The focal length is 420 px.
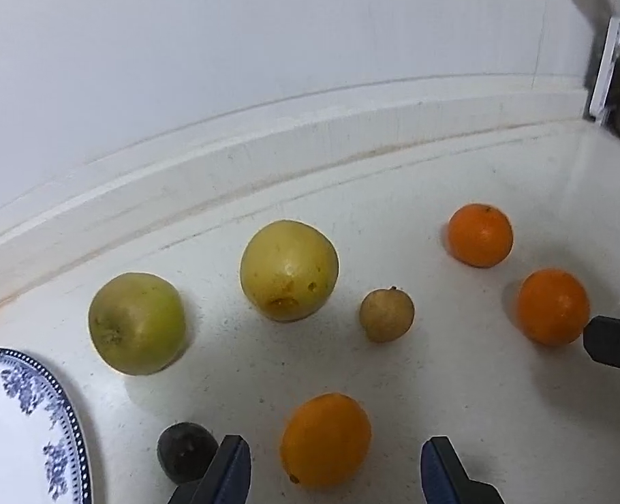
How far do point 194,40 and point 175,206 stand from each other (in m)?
0.12

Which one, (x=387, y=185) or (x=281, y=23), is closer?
(x=281, y=23)

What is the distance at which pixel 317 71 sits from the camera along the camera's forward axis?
0.30 meters

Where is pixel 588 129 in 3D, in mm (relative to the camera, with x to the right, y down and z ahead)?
(357, -182, 450)

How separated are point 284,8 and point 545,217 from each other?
24.4 cm

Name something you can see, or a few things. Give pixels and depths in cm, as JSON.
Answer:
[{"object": "white counter", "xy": [578, 490], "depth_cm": 12.8}]

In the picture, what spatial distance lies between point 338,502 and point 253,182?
0.24m

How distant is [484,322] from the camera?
0.20 m

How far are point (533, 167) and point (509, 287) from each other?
0.19 meters

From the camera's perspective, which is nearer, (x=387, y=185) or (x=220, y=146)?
(x=220, y=146)

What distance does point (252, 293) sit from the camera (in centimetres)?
19.6

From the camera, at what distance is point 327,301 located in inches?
8.06

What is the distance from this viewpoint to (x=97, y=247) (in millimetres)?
273

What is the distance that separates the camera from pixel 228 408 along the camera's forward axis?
174 mm

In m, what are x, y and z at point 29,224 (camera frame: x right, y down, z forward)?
(-0.191, -0.029, 0.241)

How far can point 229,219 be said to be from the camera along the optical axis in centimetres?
29.2

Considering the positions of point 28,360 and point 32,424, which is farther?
point 28,360

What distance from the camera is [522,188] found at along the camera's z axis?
0.32 meters
